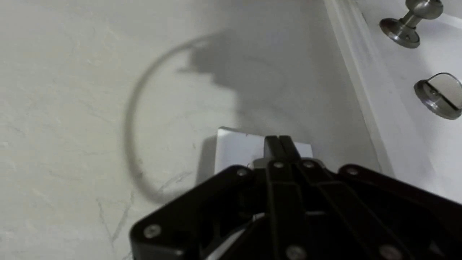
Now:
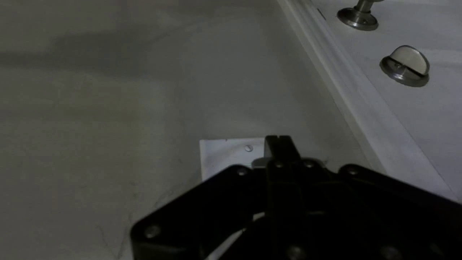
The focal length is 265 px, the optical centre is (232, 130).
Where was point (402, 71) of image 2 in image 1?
[436, 99]
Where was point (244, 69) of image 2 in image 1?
[276, 60]
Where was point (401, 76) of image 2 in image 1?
[434, 104]
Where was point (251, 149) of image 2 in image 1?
hidden
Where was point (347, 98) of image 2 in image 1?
[378, 115]
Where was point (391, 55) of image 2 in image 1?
[428, 80]
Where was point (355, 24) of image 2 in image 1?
[396, 37]
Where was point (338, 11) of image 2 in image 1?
[382, 20]
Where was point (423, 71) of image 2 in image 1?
[458, 104]
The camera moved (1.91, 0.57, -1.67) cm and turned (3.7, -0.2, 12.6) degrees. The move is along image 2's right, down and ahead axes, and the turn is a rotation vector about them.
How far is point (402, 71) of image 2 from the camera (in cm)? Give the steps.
In image 1: (436, 99)
Lens distortion: small
With the camera's turn undone = (436, 99) rotated by (-3.7, 0.2, -12.6) degrees = (426, 73)
Parallax in x = 426 - 402 = 24 px
Pixels from centre = 426 - 232 = 194 px
Depth = (focal length * move right - pixels from centre * move ahead) / parallax = (265 * 1.91 - 194 * (-1.67)) / 24 = (506.15 - (-323.98)) / 24 = 830.13 / 24 = 34.6 cm
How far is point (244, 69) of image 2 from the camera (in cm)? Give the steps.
In image 1: (276, 60)
Lens distortion: small
With the camera's turn undone = (276, 60) rotated by (-3.7, 0.2, -12.6) degrees = (262, 70)
Parallax in x = 262 - 244 = 18 px
Pixels from centre = 262 - 232 = 30 px
Depth = (focal length * move right - pixels from centre * move ahead) / parallax = (265 * 1.91 - 30 * (-1.67)) / 18 = (506.15 - (-50.1)) / 18 = 556.25 / 18 = 30.9 cm
